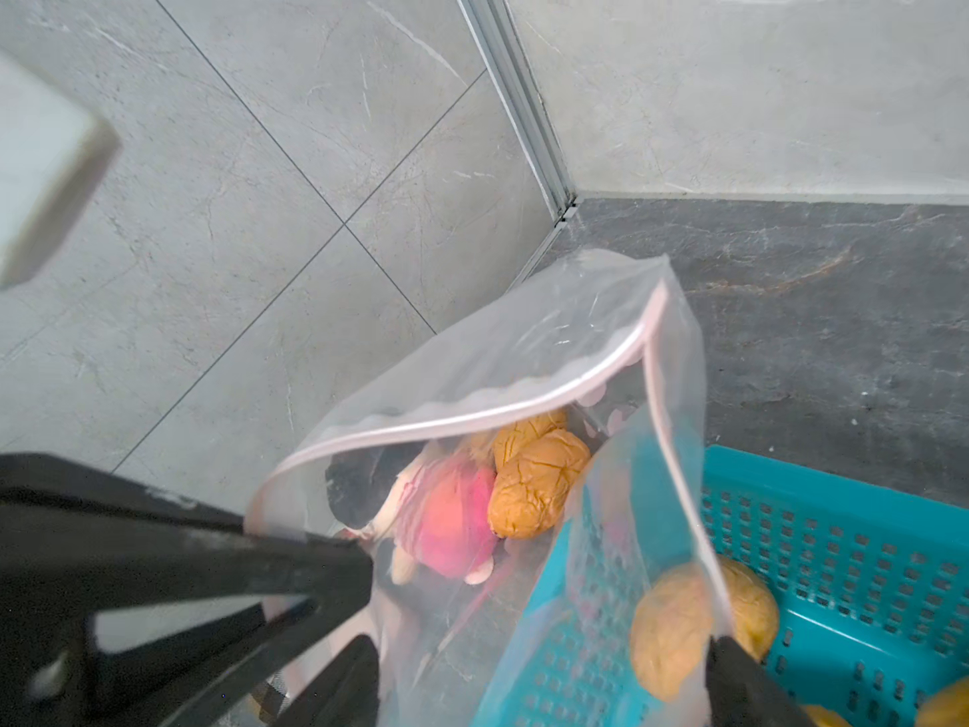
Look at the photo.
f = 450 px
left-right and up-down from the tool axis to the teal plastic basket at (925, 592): 17.3 cm to the right and 7.9 cm down
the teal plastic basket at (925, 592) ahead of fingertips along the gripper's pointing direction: 8.7 cm
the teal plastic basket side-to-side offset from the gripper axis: 17.3 cm to the right
